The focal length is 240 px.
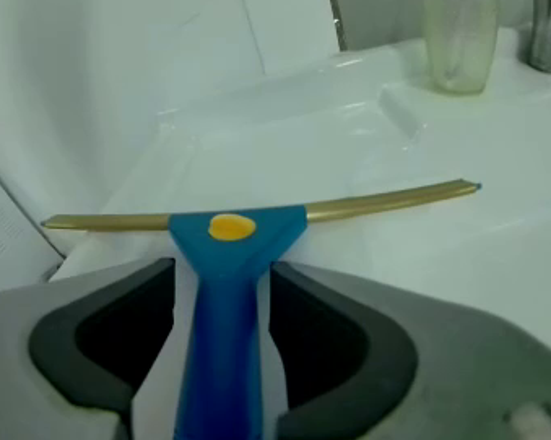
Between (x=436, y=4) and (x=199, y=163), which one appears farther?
(x=199, y=163)

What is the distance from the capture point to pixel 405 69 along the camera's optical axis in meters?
0.225

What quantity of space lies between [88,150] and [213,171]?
1.116 feet

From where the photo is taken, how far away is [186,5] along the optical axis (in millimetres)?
196

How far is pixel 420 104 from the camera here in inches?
8.30

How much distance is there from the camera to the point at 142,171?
242 mm

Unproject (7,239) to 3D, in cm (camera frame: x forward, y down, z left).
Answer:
(63.5, 16.3, 100.3)

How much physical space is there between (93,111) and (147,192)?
0.813 feet

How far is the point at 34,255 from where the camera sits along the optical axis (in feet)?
2.470

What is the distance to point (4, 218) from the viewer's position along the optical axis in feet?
2.006

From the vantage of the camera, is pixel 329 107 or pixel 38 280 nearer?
pixel 329 107

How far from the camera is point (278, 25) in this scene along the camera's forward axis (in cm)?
21.6

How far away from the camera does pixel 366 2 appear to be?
0.278 m

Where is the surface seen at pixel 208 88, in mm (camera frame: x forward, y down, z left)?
(278, -169, 84)

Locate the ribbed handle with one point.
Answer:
(221, 294)

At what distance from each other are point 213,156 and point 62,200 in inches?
23.38

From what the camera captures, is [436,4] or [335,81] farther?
[335,81]

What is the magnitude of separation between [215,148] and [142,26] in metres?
0.192
